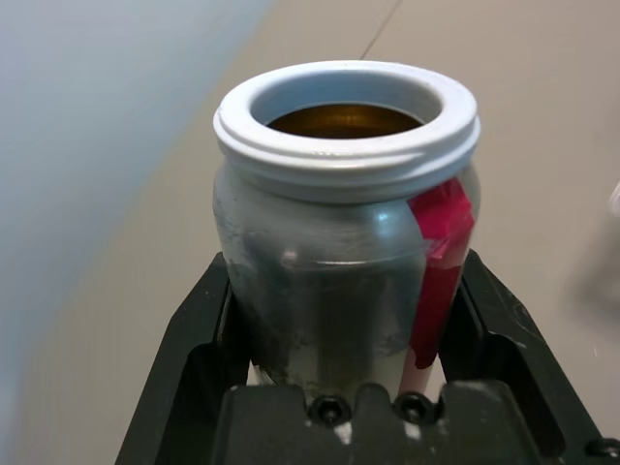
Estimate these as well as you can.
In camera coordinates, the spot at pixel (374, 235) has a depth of 0.064 m.
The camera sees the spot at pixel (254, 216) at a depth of 0.068 m.
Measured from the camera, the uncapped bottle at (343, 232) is 0.064 m away.
